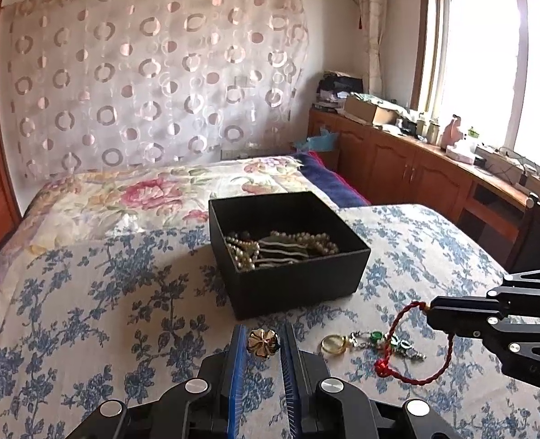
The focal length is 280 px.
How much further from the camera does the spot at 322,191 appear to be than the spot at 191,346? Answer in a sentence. The depth offset of the spot at 322,191 relative to the spot at 191,346 is 1.04 metres.
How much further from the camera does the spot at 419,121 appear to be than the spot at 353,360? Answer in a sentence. The depth offset of the spot at 419,121 relative to the spot at 353,360 is 1.46 metres.
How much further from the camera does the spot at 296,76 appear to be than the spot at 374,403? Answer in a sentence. The depth offset of the spot at 296,76 relative to the spot at 374,403 is 2.00 metres.
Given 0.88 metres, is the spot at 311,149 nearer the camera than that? no
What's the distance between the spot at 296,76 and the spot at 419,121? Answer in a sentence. The 3D distance between the spot at 296,76 and the spot at 419,121 comes to 1.01 metres.
